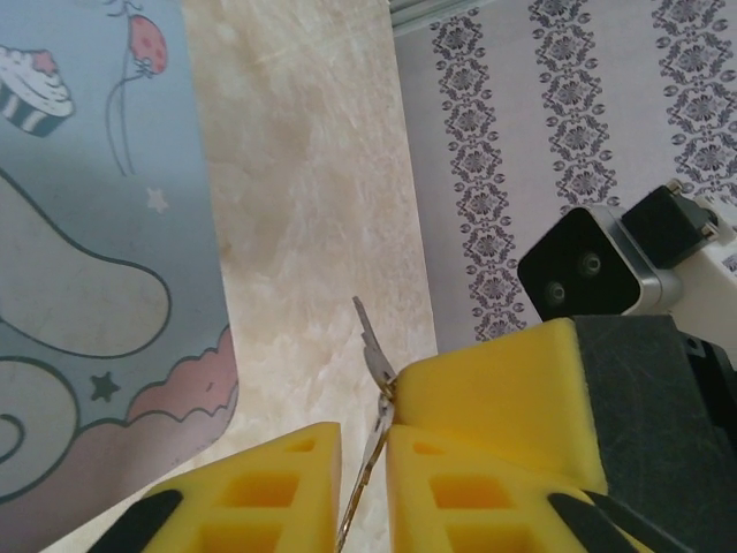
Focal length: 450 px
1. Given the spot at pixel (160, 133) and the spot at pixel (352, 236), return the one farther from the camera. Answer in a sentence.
Of the spot at pixel (160, 133) and the spot at pixel (352, 236), the one with the larger depth is the spot at pixel (352, 236).
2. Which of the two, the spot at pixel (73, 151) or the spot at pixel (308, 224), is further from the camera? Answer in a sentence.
Of the spot at pixel (73, 151) and the spot at pixel (308, 224), the more distant from the viewpoint is the spot at pixel (308, 224).
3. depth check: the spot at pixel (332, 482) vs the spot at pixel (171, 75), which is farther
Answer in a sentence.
Of the spot at pixel (332, 482) and the spot at pixel (171, 75), the camera is farther from the spot at pixel (171, 75).
